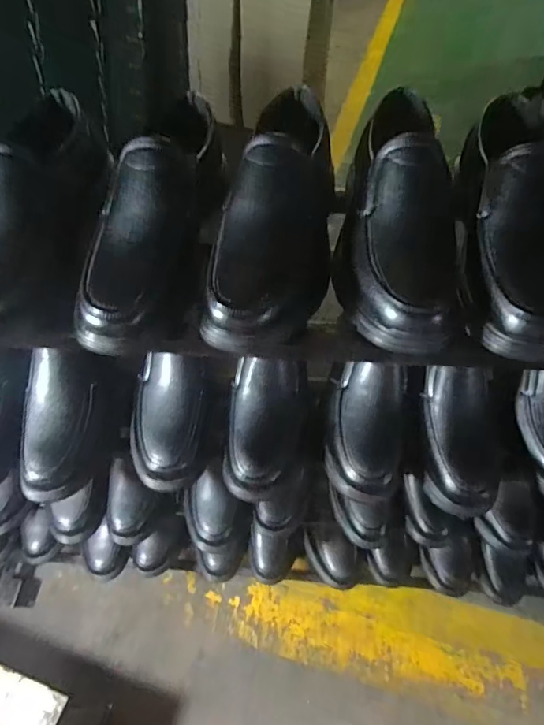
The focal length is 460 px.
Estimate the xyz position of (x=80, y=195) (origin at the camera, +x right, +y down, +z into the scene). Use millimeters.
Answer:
(-176, -154, 428)

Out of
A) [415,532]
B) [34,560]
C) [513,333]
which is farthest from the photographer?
[34,560]

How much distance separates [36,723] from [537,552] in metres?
0.931

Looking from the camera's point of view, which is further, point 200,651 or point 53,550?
point 200,651

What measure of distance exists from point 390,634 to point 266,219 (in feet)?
3.758

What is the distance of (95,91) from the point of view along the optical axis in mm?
2070

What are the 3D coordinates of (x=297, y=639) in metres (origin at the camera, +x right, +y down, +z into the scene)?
(0.063, 0.685, 1.147)

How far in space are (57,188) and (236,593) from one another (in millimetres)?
1093

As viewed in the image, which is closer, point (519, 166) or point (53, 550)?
point (519, 166)

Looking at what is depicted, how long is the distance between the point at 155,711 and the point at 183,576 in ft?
0.953

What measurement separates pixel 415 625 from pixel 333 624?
8.51 inches

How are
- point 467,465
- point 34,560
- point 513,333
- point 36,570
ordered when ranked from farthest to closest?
point 36,570 > point 34,560 > point 467,465 > point 513,333

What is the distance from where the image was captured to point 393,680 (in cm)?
110.4

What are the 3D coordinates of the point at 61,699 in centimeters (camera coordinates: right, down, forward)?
(-35.1, 56.4, 77.6)

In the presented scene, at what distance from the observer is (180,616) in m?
1.181

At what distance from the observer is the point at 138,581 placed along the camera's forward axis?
1.206m

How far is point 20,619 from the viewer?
44.82 inches

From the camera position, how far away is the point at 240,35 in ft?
7.159

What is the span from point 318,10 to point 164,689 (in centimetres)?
251.4

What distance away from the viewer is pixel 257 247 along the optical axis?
1.239 feet

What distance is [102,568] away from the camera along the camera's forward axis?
0.901 meters

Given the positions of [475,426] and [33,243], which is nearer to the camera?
[33,243]

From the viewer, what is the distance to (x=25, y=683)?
0.789 metres
